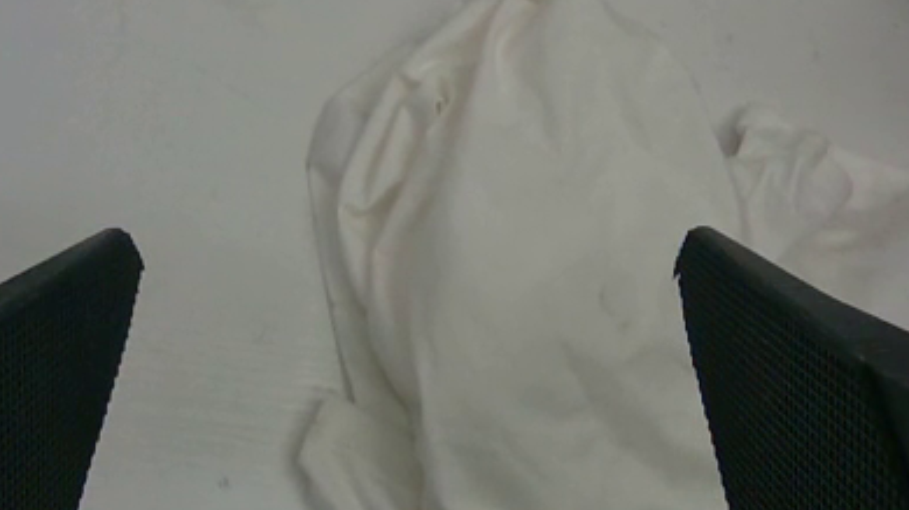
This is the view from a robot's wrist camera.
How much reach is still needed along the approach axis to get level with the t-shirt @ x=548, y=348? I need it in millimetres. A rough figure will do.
Approximately 95 millimetres
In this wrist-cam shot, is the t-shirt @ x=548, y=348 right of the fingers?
Yes
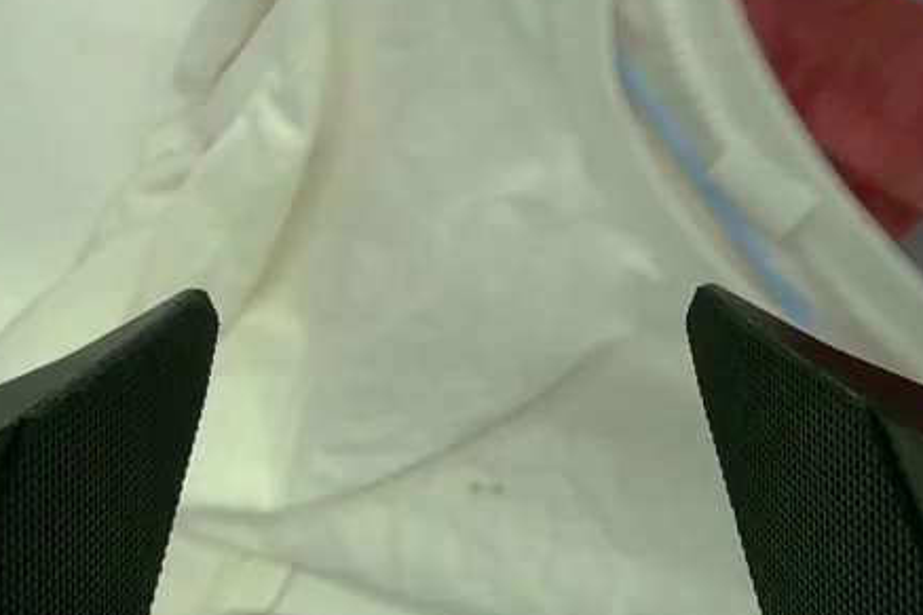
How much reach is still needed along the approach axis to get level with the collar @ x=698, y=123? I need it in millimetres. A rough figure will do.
Approximately 98 millimetres
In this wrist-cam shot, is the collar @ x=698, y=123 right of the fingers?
Yes
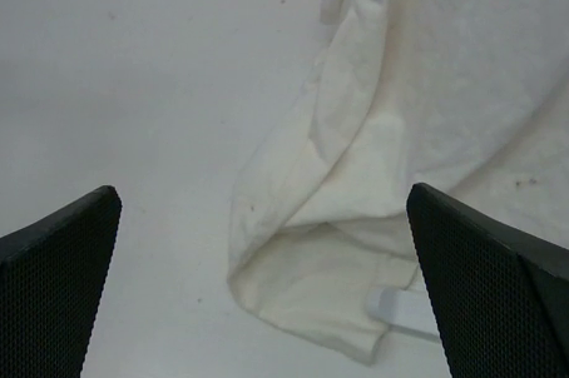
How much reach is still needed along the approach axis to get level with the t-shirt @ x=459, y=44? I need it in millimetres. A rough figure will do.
Approximately 187 millimetres
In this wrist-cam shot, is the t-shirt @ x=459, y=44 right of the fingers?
Yes
